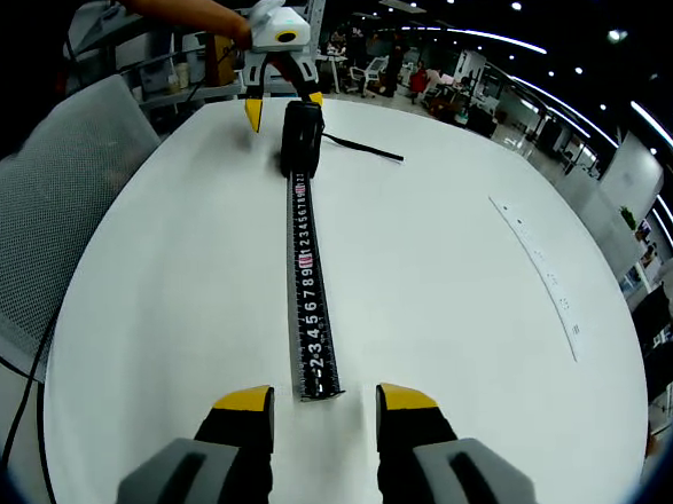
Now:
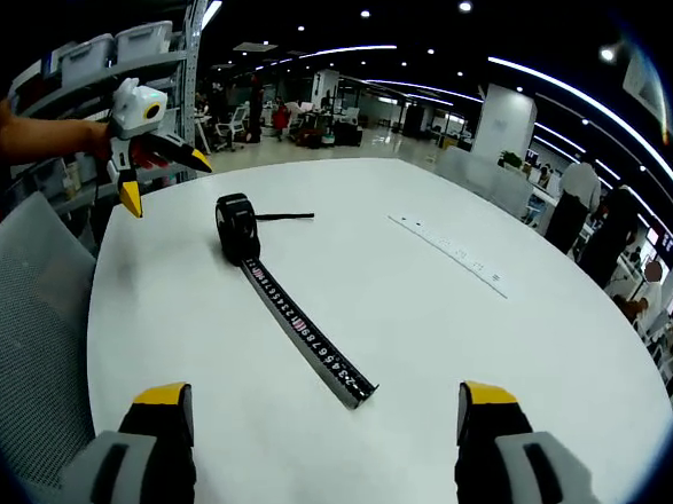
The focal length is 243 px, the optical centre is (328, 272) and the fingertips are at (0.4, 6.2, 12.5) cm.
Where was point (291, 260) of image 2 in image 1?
[349, 193]
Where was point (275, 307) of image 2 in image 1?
[293, 230]
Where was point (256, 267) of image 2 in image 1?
[302, 183]
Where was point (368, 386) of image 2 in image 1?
[333, 384]
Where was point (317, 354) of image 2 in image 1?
[300, 306]
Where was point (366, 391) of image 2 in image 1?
[327, 388]
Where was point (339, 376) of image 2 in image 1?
[308, 349]
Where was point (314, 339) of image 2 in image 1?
[311, 286]
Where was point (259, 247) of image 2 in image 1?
[316, 164]
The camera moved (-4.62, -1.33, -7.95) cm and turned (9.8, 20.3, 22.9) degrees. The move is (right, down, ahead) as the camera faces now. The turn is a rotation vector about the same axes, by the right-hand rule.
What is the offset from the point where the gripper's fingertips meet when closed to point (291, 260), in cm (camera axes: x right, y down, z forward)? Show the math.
Same point in image 1: (349, 193)
Lens distortion: small
Corrected for the turn = (349, 193) rotated by (-9.8, -20.3, -22.9) degrees = (239, 249)
Shift in x = 239 - 291 = -52 px
Pixels from centre = 239 - 328 = -89 px
Depth = (focal length * move right - pixels from centre * move ahead) / shift = (243 * (-4.62) - (-89) * (-7.95)) / (-52) = (-1122.66 - 707.55) / (-52) = -1830.21 / (-52) = 35.2 cm
Right of the camera = (x - centre x) * depth / focal length = (291 - 328) * 35.2 / 243 = -5.4 cm
Down from the camera = (y - centre y) * depth / focal length = (260 - 272) * 35.2 / 243 = -1.7 cm
Offset = (right, down, depth) - fingertips = (-5.4, -1.7, 35.2) - (0.4, 6.2, 12.5) = (-5.8, -7.9, 22.7) cm
Would closing now pinch that exact spot? no
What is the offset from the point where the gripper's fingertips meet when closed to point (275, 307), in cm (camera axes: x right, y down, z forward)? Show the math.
Same point in image 1: (293, 230)
Lens distortion: small
Corrected for the turn = (293, 230) rotated by (-9.8, -20.3, -22.9) degrees = (192, 306)
Shift in x = 192 - 275 = -83 px
Pixels from centre = 192 - 328 = -136 px
Depth = (focal length * move right - pixels from centre * move ahead) / shift = (243 * (-4.62) - (-136) * (-7.95)) / (-83) = (-1122.66 - 1081.2) / (-83) = -2203.86 / (-83) = 26.6 cm
Right of the camera = (x - centre x) * depth / focal length = (275 - 328) * 26.6 / 243 = -5.8 cm
Down from the camera = (y - centre y) * depth / focal length = (307 - 272) * 26.6 / 243 = 3.8 cm
Offset = (right, down, depth) - fingertips = (-5.8, 3.8, 26.6) - (0.4, 6.2, 12.5) = (-6.2, -2.4, 14.1) cm
Would closing now pinch that exact spot? no
